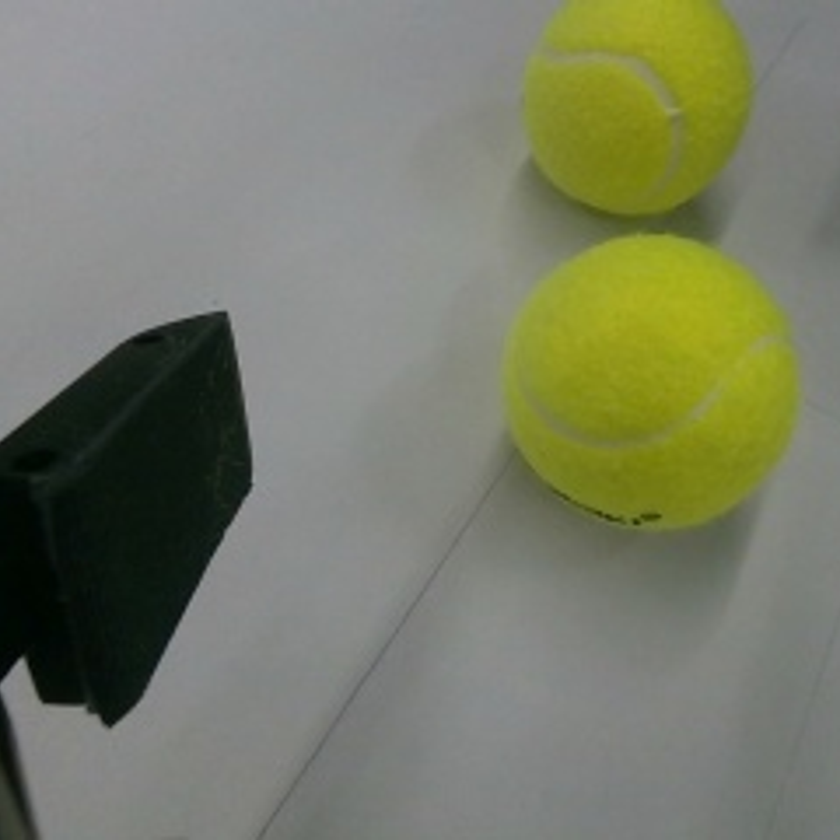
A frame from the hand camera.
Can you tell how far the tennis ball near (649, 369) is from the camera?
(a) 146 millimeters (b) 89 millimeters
(a)
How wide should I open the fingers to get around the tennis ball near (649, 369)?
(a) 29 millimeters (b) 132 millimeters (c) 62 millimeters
(c)
